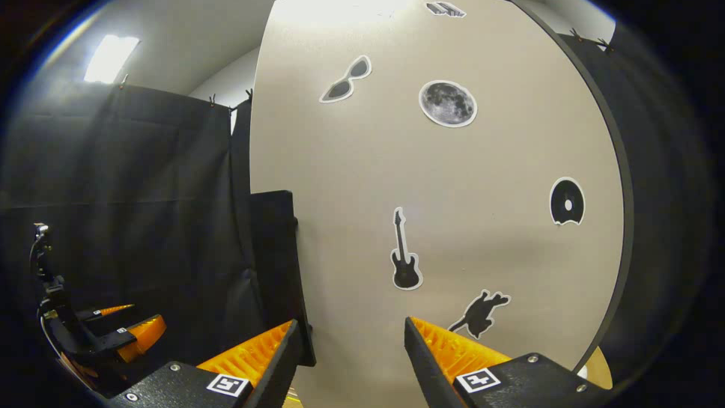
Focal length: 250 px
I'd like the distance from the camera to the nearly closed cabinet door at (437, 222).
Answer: 209 mm.
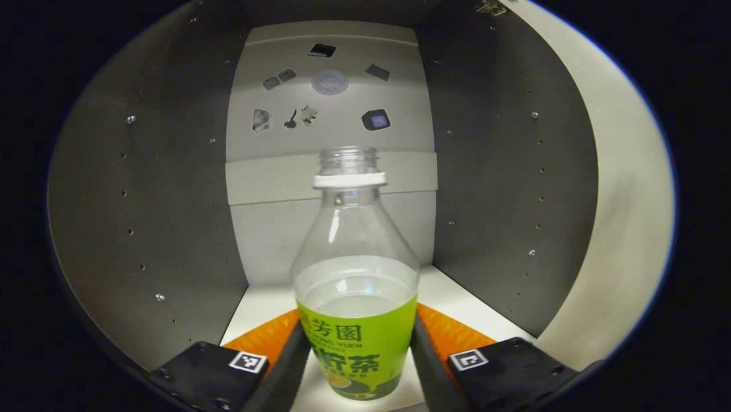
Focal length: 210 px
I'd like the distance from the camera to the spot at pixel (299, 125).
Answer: 287 mm.
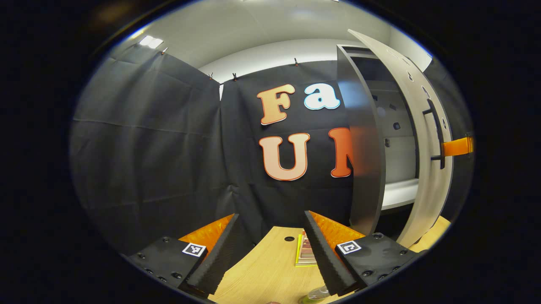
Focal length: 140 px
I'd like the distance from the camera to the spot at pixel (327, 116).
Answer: 726 mm.
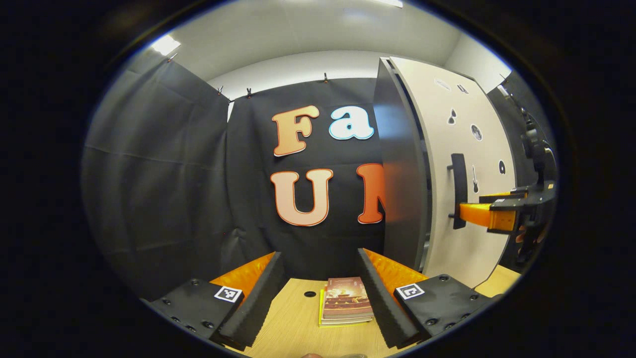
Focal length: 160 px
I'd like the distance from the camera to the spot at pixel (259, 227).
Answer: 801 mm.
